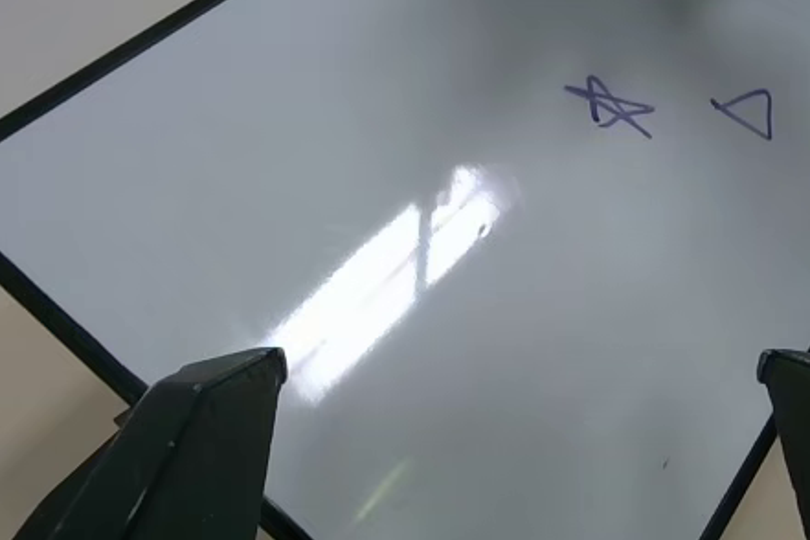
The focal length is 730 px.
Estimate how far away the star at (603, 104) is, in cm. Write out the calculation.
Physical size ≈ 2.6 cm
Edges: (569, 86), (642, 125)
Size in the image = sqrt((642 - 569)^2 + (125 - 86)^2) = 83 px
Distance from the camera = focal length * physical size / size in the image = 730 * 2.6 / 83 = 22.9 cm
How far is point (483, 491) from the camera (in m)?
0.17
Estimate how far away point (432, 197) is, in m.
0.19
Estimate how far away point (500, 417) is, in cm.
18.0
